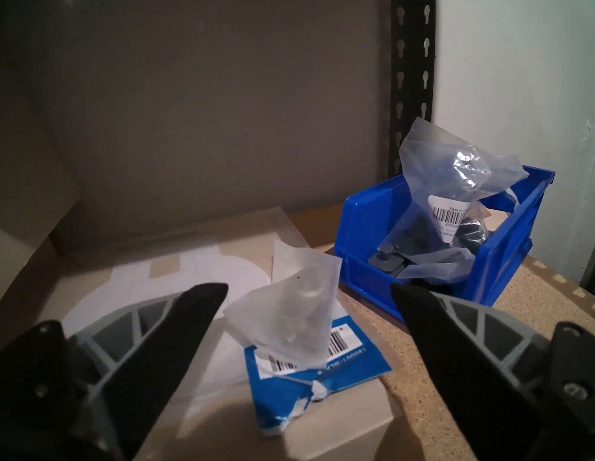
Relative to the camera, is the barcode label at x=448, y=215 nearer than the flat cardboard box at x=195, y=440?
no
am i right that point x=197, y=315 is further from camera than point x=71, y=387
yes
In terms of distance from the camera, does point x=157, y=348 exceed the torn blue packet at x=301, y=375?
no
Point x=404, y=384 further away than point x=457, y=3?
no
Give me the depth of point x=453, y=403.
74 mm
Find the depth of point x=185, y=118.
295 mm
